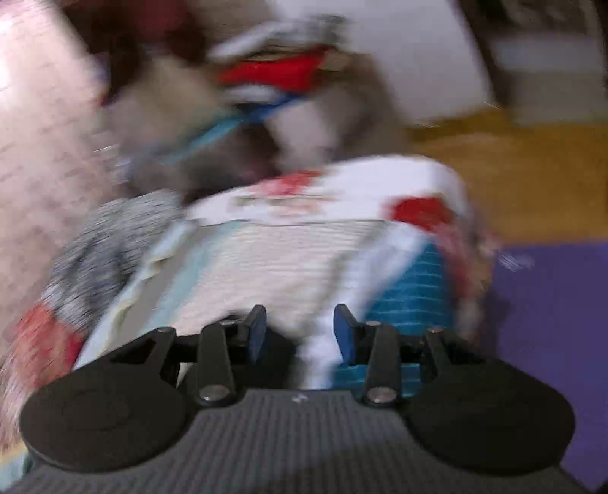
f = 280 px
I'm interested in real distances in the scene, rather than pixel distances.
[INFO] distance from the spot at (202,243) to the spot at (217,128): 26.2 cm.
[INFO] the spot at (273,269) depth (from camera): 36.2 cm.
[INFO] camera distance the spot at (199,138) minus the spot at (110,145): -47.8 cm.
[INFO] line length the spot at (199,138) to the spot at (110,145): 85.3 cm.
